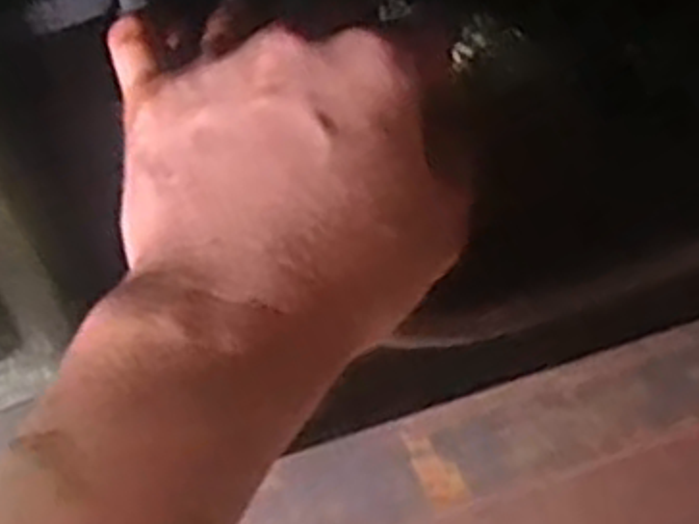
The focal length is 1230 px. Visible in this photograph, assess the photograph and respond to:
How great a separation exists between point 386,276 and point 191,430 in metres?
0.07

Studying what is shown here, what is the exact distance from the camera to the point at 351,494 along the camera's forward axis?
58.8 cm

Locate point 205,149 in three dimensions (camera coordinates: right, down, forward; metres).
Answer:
(-0.040, -0.031, 0.337)

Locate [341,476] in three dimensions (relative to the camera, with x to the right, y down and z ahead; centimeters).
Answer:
(-0.4, 10.2, 59.0)

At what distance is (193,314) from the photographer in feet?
0.99

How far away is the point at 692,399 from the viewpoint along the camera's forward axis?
60.5 cm

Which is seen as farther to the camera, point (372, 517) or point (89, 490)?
point (372, 517)

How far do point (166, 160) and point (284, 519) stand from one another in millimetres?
283

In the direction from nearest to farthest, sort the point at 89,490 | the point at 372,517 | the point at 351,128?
the point at 89,490
the point at 351,128
the point at 372,517

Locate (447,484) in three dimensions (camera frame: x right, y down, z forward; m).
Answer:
(0.046, 0.105, 0.589)

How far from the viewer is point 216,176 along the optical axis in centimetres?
33.0

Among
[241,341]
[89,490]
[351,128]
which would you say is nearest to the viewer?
[89,490]

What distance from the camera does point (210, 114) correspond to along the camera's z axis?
0.34 metres

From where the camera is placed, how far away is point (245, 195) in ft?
1.07

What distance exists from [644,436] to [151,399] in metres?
0.37

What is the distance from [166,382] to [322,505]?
0.31 meters

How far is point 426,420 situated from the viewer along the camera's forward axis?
595mm

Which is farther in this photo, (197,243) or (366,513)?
(366,513)

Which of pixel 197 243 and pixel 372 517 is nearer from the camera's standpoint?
pixel 197 243

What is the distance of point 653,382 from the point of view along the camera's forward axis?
60.8 centimetres

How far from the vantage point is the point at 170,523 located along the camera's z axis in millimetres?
281

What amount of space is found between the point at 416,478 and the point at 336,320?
11.33 inches

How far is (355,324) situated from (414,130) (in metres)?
0.06
